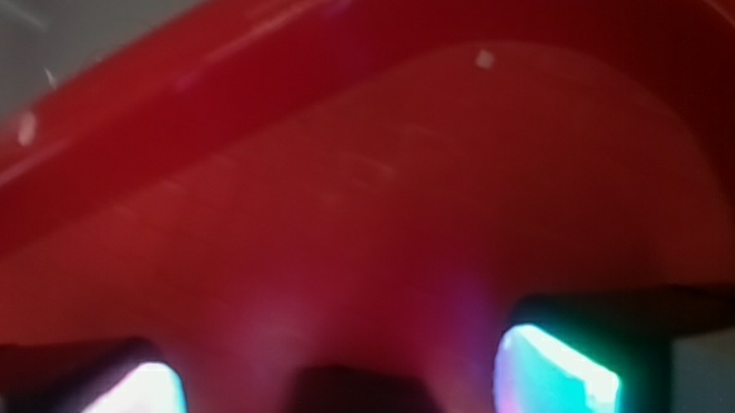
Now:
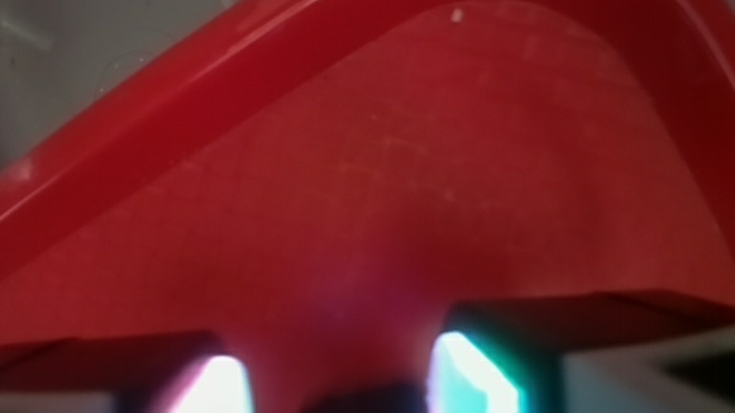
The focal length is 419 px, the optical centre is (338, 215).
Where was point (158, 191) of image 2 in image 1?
[86, 233]
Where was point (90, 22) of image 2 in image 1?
[78, 8]
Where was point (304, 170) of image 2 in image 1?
[263, 234]
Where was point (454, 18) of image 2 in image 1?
[480, 62]
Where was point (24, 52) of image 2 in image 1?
[6, 33]
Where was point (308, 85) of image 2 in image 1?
[281, 125]
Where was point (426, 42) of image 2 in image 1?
[442, 88]
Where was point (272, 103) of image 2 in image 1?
[234, 142]
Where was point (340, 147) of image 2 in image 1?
[313, 211]
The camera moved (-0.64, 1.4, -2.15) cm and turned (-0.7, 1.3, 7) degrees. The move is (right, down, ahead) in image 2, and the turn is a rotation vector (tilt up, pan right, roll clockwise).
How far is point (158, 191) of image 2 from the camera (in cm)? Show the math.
In image 1: (86, 233)
Lens distortion: too large to triangulate
Estimated depth ≈ 9.8 cm
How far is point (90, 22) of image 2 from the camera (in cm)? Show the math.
In image 1: (78, 8)
Lens distortion: too large to triangulate
Estimated depth ≈ 16.8 cm
